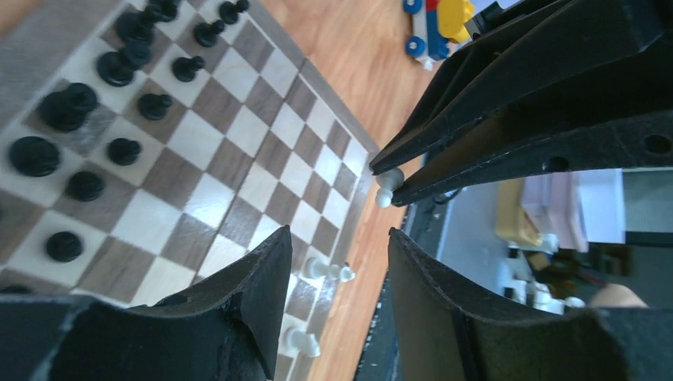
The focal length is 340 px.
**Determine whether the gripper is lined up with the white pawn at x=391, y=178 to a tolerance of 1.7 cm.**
No

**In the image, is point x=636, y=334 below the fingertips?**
Yes

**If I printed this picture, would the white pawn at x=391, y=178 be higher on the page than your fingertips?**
Yes

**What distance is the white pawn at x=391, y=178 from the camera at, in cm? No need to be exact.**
18 cm

